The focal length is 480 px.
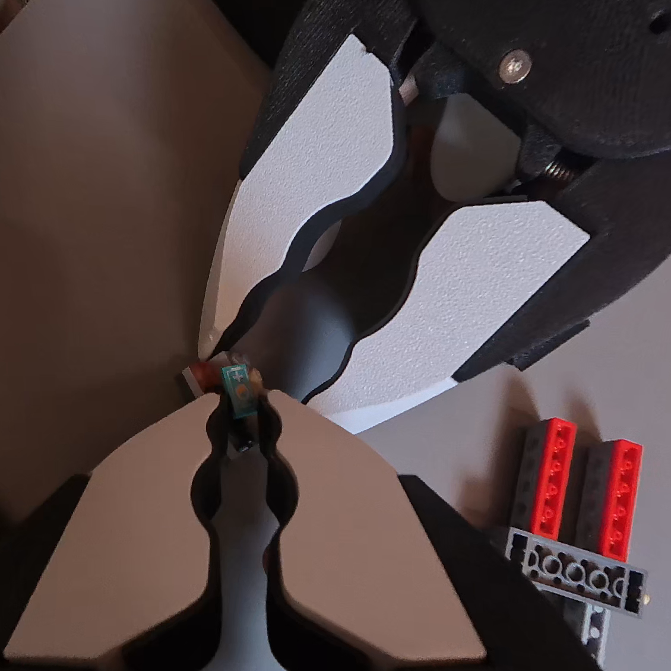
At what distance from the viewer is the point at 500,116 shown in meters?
0.133

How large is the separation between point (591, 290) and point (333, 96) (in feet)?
0.244

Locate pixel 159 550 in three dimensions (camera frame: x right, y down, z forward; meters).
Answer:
(-0.029, 0.035, 0.069)

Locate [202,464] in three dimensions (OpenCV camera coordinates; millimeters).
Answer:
(-27, 27, 92)

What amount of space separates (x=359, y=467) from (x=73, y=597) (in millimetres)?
59

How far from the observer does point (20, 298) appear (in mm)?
153

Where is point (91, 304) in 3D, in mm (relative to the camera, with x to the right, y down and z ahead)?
(-86, -10, 159)

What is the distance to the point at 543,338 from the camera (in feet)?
0.405

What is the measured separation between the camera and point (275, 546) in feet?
0.243

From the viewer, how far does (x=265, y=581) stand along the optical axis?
0.143 m

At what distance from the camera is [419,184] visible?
21.1 centimetres

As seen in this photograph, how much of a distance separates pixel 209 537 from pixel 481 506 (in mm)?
125

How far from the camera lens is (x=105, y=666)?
5.1 centimetres

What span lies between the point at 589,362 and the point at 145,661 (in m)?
0.193

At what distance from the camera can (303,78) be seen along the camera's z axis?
0.132 m

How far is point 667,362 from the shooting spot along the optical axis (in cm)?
21.3

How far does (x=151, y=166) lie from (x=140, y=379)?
0.267 ft
